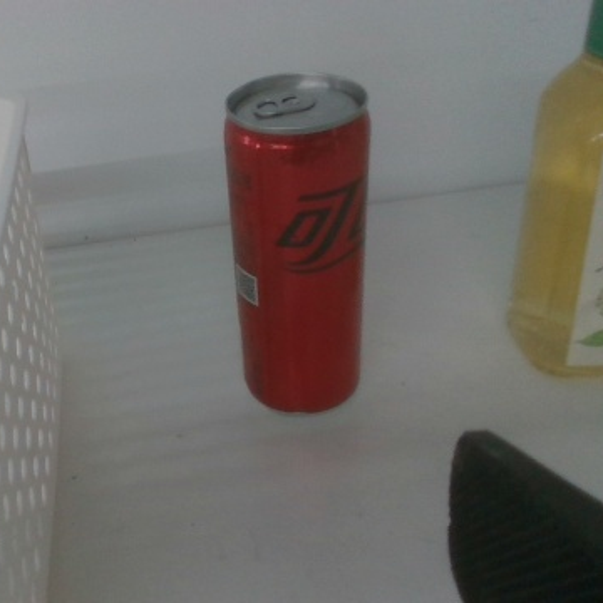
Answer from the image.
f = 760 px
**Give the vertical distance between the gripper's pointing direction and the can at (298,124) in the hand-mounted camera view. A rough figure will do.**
3 centimetres up

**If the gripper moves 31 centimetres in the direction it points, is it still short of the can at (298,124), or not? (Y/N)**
N

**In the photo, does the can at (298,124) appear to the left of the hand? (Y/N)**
N

